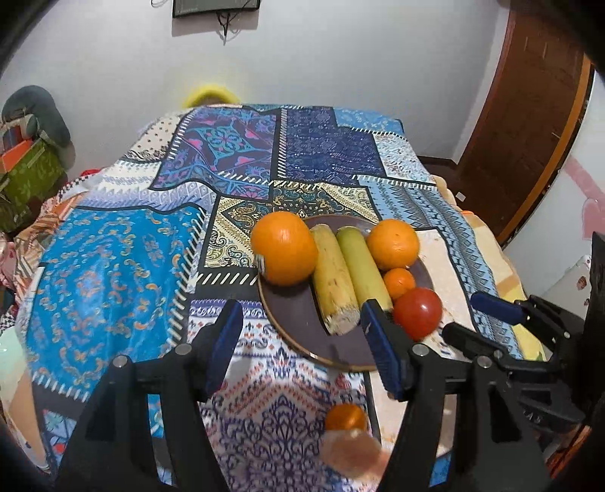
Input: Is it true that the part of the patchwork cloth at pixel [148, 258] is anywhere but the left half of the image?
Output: no
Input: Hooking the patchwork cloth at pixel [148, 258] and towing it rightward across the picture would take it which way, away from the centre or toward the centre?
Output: toward the centre
